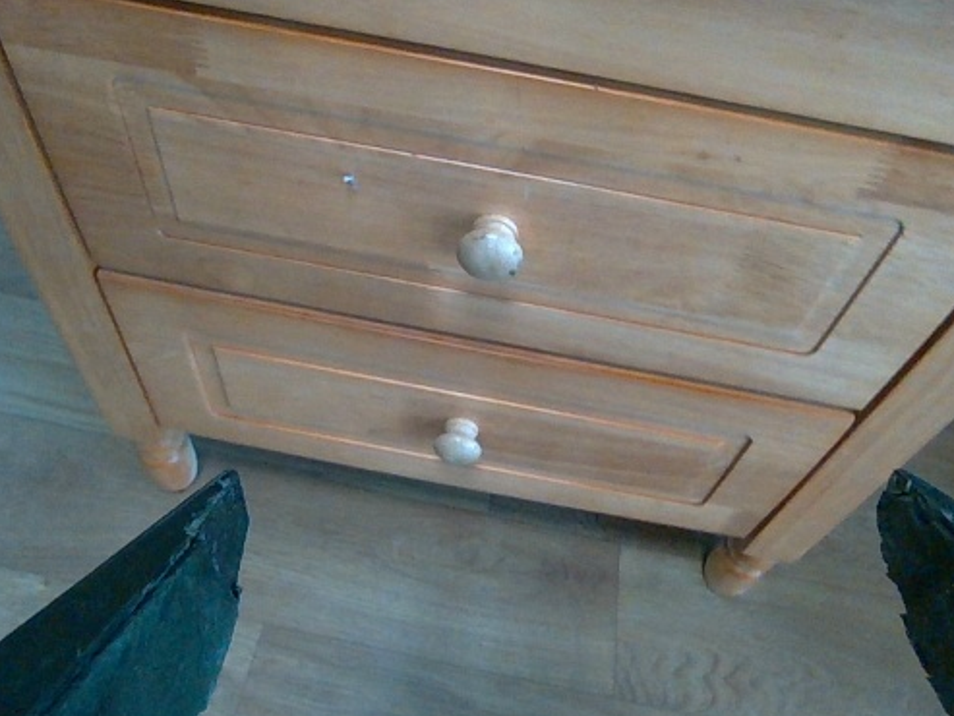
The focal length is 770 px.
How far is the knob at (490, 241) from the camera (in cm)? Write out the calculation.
Real size ~ 2.5 cm
Edge pixels: (490, 215), (490, 279)
Apparent size = 279 - 215 = 64 px
Distance = focal length * real size / apparent size = 770 * 2.5 / 64 = 30.1 cm
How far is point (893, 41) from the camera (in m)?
0.221
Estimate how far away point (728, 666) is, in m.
0.533
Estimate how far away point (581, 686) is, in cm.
51.5
